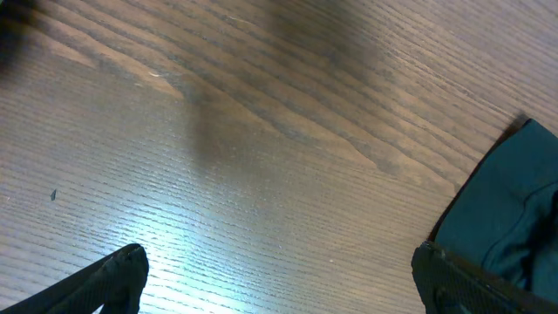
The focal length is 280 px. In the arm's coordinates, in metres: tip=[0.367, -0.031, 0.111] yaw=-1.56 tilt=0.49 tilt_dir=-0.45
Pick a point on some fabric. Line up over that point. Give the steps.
Fabric: at (499, 230)
Going straight down, the gripper lands at: (241, 199)
Gap right in the picture: about 0.235 m
Gap up in the picture: about -0.034 m
Picture right, in the arm's axes = (cos(yaw), sin(yaw)) = (cos(-1.56), sin(-1.56)) = (0.011, -1.000)
Picture up, in the arm's axes = (-sin(yaw), cos(yaw)) = (1.000, 0.011)
Move = gap right * picture right + gap up * picture up = 0.235 * (0.011, -1.000) + (-0.034) * (1.000, 0.011) = (-0.031, -0.235) m
New position = tip + move = (0.367, -0.031) + (-0.031, -0.235) = (0.336, -0.266) m
Length of the move = sqrt((-0.031)^2 + (-0.235)^2) = 0.237 m
Lined up before the move (within 0.02 m)? 0.237 >= 0.02, so no
